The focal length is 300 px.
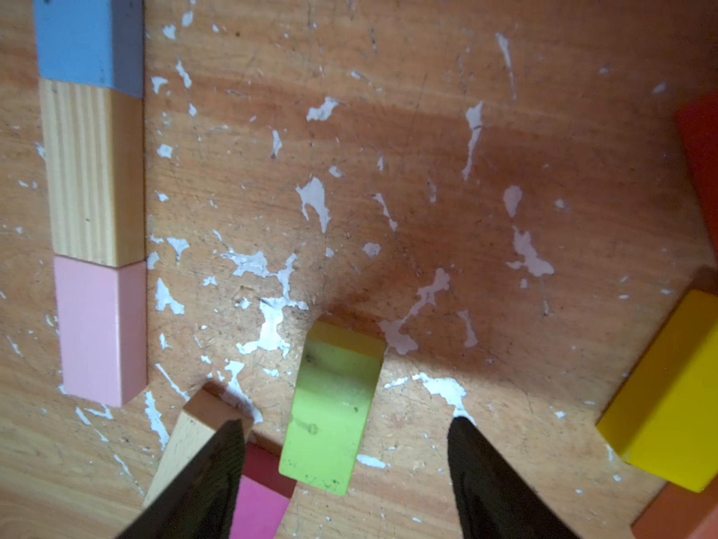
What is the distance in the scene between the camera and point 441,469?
0.445ft

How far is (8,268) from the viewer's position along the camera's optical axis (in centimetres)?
13.9

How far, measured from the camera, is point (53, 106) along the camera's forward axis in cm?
10.3

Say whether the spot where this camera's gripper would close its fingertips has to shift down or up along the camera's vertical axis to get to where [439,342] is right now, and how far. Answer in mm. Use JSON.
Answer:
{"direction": "up", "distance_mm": 22}

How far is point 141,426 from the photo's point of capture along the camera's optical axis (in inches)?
5.94

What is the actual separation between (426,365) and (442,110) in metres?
0.09

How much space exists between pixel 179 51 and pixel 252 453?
0.523 ft

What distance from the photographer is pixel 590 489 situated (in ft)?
0.42

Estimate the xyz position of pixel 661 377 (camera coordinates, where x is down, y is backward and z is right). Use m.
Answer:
(0.034, -0.105, 0.100)

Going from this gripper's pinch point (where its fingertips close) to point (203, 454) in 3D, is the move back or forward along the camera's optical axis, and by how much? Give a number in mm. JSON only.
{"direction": "back", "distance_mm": 19}

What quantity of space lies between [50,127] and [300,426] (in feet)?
0.46

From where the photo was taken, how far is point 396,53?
0.331 ft

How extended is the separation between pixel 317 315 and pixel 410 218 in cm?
5.3

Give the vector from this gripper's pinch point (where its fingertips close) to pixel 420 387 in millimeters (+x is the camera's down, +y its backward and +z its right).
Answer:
(-3, -32, 28)

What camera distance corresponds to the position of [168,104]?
0.11m

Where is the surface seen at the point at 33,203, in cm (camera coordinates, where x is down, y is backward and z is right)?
(-2.8, -13.0, -14.7)

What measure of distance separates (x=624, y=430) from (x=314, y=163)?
0.466ft

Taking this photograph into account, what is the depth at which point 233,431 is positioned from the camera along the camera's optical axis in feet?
0.29

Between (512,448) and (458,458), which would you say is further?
(512,448)

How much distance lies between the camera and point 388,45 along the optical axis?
0.330 feet

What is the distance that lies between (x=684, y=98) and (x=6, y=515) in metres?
0.38

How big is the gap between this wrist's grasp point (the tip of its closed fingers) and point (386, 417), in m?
0.04

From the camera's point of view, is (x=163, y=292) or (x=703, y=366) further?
(x=163, y=292)

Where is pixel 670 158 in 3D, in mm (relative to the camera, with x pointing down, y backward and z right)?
(-33, -98, 99)
